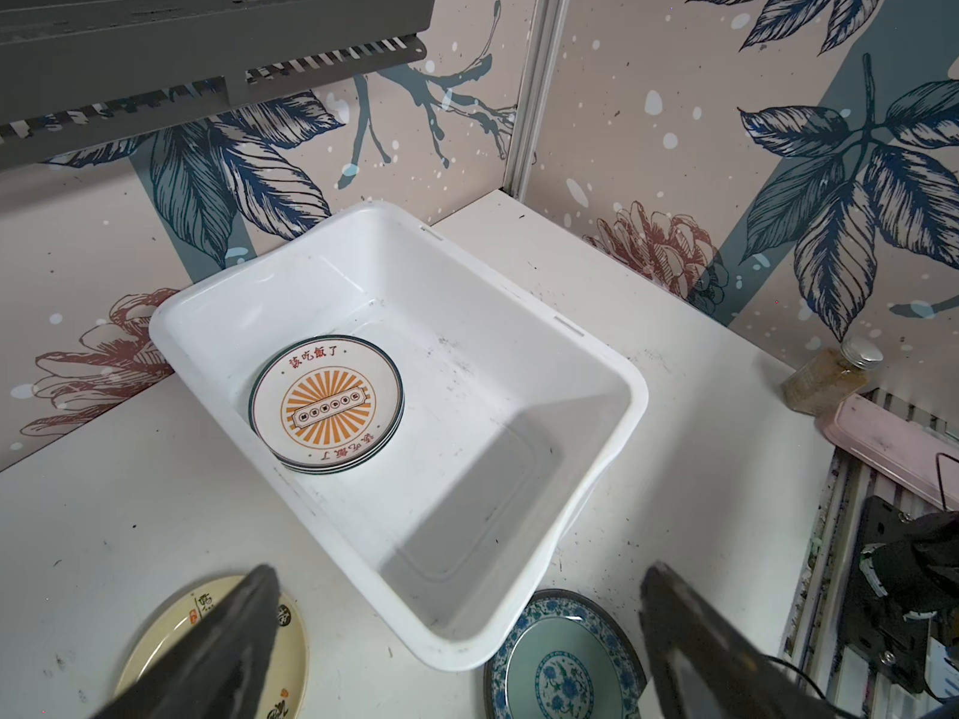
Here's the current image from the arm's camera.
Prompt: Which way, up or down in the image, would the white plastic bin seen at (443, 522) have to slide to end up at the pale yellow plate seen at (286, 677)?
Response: down

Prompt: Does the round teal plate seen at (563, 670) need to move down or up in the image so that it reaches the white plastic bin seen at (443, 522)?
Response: up

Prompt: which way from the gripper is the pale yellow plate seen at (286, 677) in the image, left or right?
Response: left

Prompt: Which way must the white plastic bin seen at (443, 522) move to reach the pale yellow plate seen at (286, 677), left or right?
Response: left

